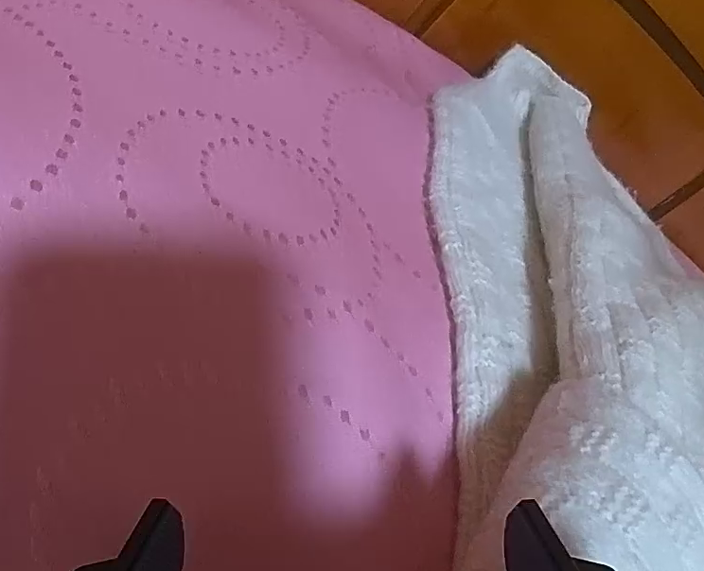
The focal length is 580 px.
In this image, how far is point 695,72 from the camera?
49.6 cm

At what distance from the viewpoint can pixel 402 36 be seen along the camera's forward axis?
443mm

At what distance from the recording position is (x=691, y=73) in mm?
497

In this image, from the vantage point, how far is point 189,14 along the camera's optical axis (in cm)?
28.0

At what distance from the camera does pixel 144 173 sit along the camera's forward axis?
0.197 m

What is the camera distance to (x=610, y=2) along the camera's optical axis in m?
0.453

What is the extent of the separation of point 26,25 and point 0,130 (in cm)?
7.2

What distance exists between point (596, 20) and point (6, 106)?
48.8 centimetres

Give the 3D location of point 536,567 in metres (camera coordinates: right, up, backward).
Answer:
(0.033, -0.049, -0.090)

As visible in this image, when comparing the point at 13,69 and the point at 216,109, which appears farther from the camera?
the point at 216,109

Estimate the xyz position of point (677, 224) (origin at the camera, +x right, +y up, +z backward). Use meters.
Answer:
(0.411, 0.089, -0.661)

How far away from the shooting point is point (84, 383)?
5.60 inches

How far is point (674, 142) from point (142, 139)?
57.2 cm

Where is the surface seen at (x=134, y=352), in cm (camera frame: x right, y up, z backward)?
(-6.1, -1.8, -15.7)

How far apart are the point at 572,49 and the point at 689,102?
0.151 m

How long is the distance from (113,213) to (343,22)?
27.9 cm

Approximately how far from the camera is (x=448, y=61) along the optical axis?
461 millimetres

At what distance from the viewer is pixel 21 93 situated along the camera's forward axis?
0.601ft
